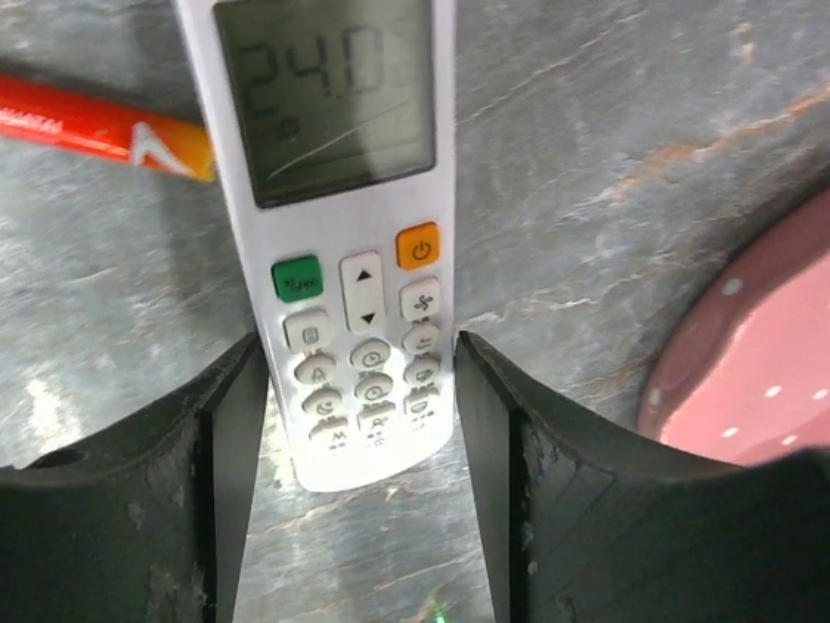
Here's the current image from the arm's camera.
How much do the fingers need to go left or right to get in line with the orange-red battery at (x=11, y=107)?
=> left 5.8 centimetres
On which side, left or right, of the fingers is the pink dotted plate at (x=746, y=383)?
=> right
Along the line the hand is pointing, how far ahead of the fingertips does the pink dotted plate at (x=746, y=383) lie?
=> 2.6 centimetres
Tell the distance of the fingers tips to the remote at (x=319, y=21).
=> 8.2 centimetres
